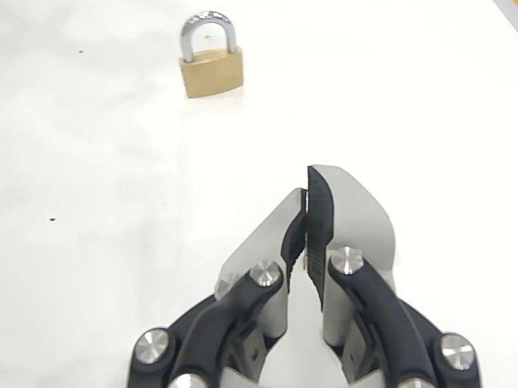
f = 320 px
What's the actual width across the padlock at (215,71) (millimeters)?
My estimate is 42 millimeters.

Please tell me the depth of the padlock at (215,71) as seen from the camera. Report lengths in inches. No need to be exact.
Approximately 9 inches.

